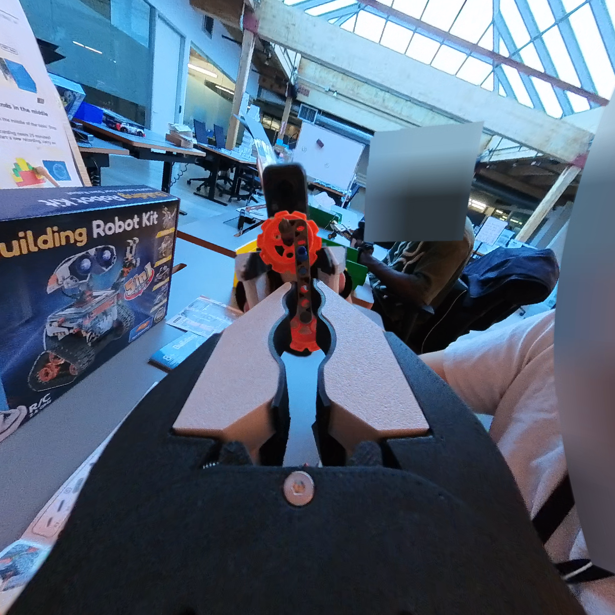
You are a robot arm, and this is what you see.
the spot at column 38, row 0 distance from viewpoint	3.03 m
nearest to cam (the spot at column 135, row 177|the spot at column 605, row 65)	The spot at column 135, row 177
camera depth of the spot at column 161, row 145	2.27 m
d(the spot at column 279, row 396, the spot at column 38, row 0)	5.63 m
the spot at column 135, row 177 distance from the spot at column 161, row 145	2.19 m
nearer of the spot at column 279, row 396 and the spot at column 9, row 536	The spot at column 279, row 396
